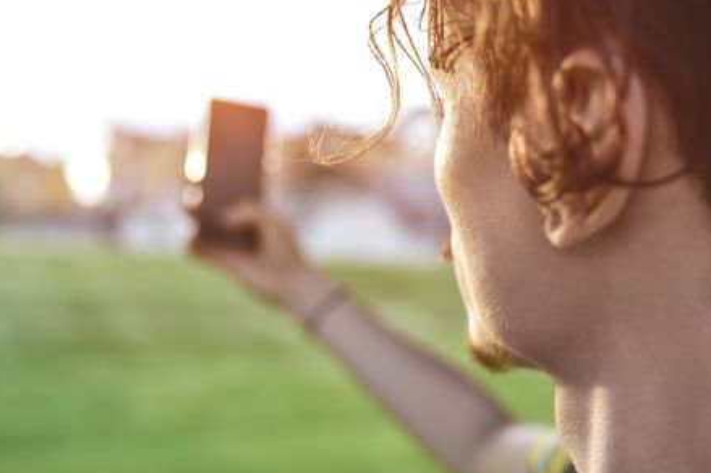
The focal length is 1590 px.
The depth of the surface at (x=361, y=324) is 154cm.
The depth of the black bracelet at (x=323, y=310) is 156cm.
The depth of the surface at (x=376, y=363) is 152cm.
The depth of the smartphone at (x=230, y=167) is 167cm.
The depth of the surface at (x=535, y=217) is 97cm.
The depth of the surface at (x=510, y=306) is 98cm.
